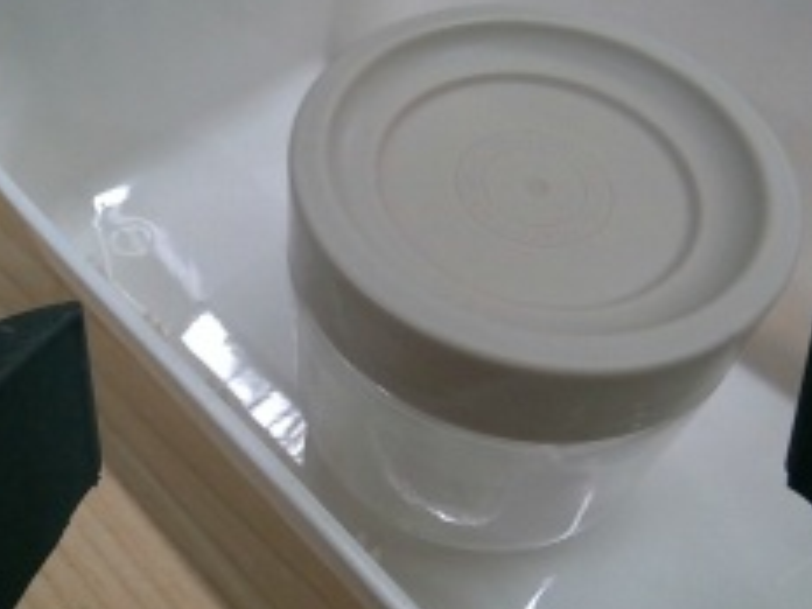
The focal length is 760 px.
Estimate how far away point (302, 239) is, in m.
0.113
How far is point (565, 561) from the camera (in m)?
0.170
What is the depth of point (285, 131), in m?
0.250
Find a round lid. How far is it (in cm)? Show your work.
Position in the image: (547, 194)
Opposite edges: (291, 146), (796, 243)
Size in the image = √((796 - 291)² + (243 - 146)²) = 514 px
Real size ≈ 7.6 cm
Distance = focal length · real size / size in the image = 760 · 7.6 / 514 = 11.2 cm
